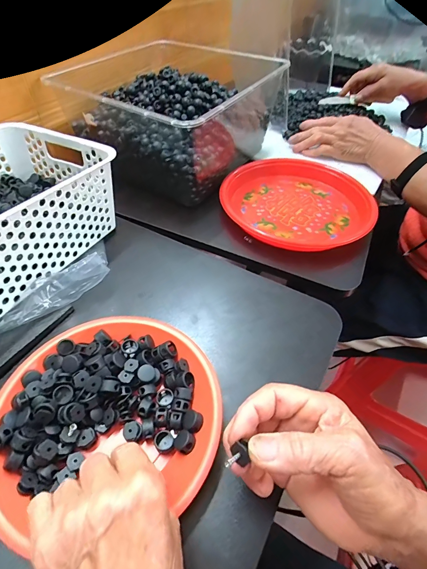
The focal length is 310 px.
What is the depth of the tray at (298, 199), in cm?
50.7
